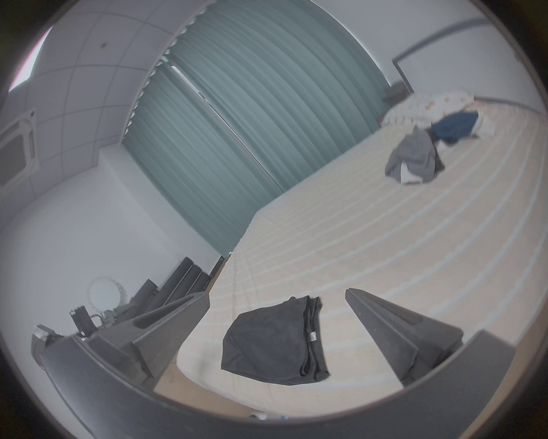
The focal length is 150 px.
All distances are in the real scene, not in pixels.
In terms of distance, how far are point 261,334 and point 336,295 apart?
227mm

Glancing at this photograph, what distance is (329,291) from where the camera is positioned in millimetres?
338

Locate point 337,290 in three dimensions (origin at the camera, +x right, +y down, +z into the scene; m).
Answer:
(0.156, 0.173, 0.326)

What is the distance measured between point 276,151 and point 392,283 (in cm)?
156.8

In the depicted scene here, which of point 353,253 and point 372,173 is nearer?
point 353,253

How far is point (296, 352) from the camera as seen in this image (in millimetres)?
251

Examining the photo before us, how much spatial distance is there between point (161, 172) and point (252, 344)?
2567 millimetres

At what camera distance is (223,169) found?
172.9 centimetres

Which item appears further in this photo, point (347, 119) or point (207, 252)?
point (207, 252)

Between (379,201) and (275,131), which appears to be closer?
(379,201)

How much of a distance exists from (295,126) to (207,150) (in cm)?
106.9

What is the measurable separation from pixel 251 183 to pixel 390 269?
1.689m

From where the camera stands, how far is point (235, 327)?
40.6 cm

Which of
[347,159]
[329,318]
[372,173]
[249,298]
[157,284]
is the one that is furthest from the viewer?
[157,284]

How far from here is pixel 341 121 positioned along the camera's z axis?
1.243 metres

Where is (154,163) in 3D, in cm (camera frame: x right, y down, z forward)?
(-187.5, -88.8, 184.7)

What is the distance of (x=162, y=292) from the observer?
1.523 m

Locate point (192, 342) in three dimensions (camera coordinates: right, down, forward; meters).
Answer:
(-0.362, 0.545, 0.489)

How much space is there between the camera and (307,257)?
1.645ft

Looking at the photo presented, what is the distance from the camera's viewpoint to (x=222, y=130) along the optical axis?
1470 mm

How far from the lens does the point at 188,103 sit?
52.23 inches

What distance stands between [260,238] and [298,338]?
687 millimetres

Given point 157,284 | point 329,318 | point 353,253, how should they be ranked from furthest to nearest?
1. point 157,284
2. point 353,253
3. point 329,318
